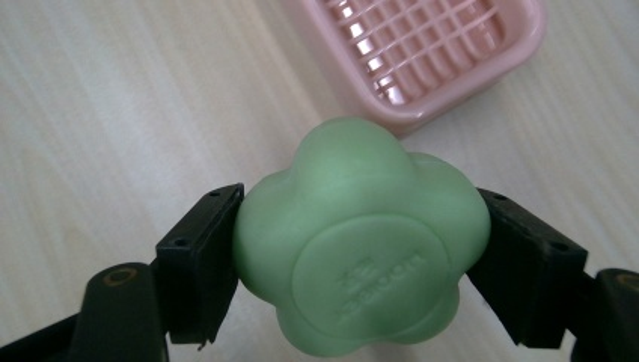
Guess how far the point at (389, 144) is from the lens. No need to be exact.
=> 3 inches
Please tell me the depth of the point at (249, 306) as seen from the camera. No need to be exact.
=> 6 inches
Please tell me the depth of the point at (341, 53) as seen from the camera. No need to be exact.
=> 5 inches
Is the green soap at (360, 245) or is the point at (489, 73) the farther one from the camera?
=> the point at (489, 73)
what depth is the point at (232, 319) at
No need to be exact.
=> 6 inches
Give the depth of the point at (540, 107) relative to the camera. No need to be exact.
=> 6 inches
how far the green soap at (360, 245) from the point at (232, 319)
No need to be exact.
=> 5 inches
dist the point at (389, 144) to the point at (341, 53)? No need to be exact.
=> 3 inches
